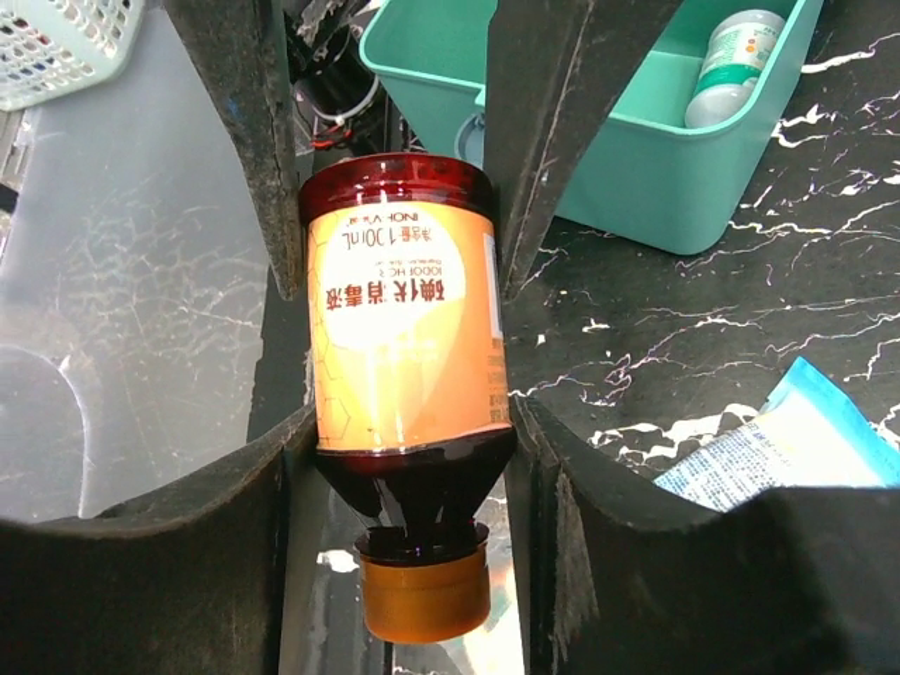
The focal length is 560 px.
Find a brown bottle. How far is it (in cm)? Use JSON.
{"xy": [416, 436], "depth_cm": 10.6}
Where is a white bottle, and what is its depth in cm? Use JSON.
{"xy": [741, 42], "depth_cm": 31.7}
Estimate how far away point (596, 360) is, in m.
0.335
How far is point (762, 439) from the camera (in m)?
0.268
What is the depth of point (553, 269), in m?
0.365
